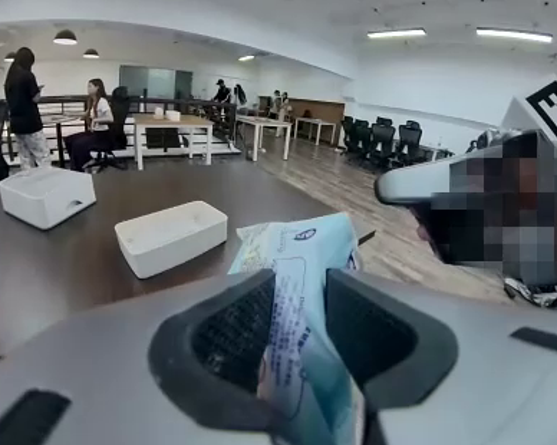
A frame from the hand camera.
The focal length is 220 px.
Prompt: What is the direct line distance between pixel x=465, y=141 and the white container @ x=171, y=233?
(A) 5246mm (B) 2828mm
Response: A

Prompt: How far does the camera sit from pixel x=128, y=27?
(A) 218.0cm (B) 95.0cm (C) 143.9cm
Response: A

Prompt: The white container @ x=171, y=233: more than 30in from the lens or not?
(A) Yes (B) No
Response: B

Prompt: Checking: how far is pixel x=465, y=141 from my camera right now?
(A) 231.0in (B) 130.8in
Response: B

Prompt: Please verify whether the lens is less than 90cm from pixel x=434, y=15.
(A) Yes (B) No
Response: B

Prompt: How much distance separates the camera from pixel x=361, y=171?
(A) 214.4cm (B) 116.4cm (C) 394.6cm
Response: C

